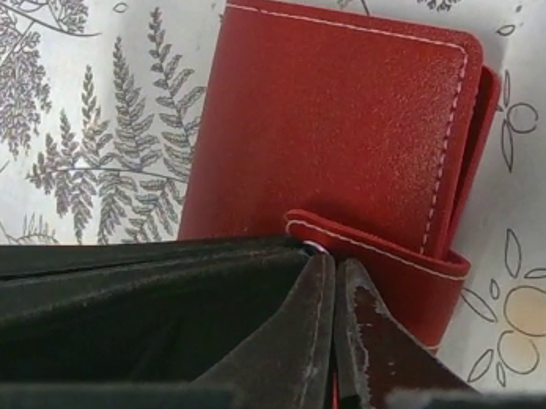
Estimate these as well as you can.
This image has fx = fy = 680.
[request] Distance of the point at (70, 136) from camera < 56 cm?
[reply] yes
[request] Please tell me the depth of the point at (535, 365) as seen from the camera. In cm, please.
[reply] about 14.2 cm
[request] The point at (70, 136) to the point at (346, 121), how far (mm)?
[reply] about 128 mm
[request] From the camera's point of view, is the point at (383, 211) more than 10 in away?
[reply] no
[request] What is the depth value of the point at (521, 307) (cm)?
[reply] about 14.4 cm
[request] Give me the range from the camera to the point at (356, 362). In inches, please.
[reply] about 3.4 in
